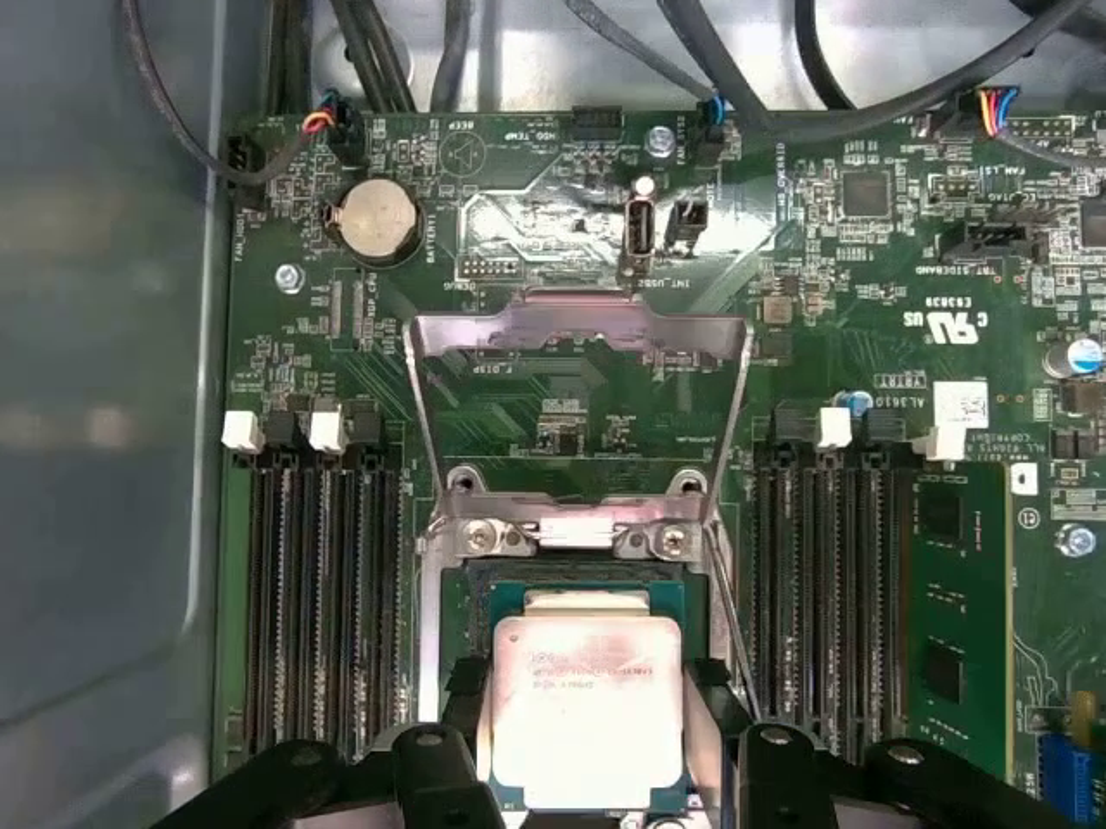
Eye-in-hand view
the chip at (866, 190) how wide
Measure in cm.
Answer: about 1.2 cm
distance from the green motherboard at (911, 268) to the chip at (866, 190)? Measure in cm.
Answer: about 2.3 cm
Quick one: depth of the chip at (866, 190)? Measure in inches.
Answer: about 6.7 in
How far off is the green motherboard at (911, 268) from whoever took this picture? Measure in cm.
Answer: about 16.9 cm
